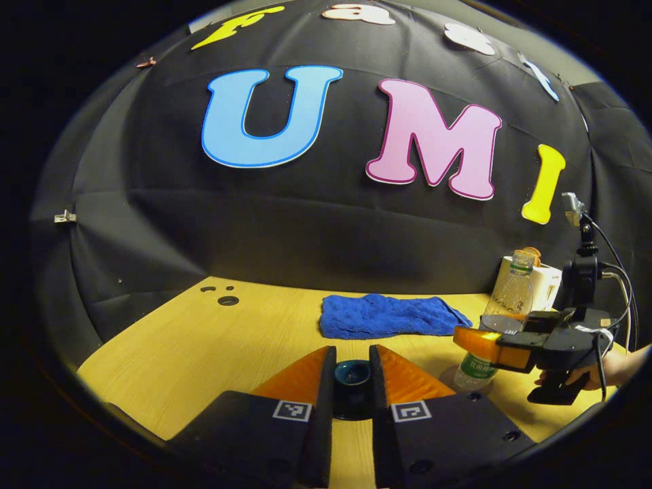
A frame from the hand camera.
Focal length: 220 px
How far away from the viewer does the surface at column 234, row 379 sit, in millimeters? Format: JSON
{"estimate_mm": 243}
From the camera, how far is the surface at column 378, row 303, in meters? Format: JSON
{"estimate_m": 0.514}
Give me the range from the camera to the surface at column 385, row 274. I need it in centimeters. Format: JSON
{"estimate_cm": 58.8}
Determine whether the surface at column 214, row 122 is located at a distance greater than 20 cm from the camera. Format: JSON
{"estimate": true}
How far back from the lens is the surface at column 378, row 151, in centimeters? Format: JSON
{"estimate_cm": 44.6}
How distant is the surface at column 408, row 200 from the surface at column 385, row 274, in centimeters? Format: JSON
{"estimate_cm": 23.8}
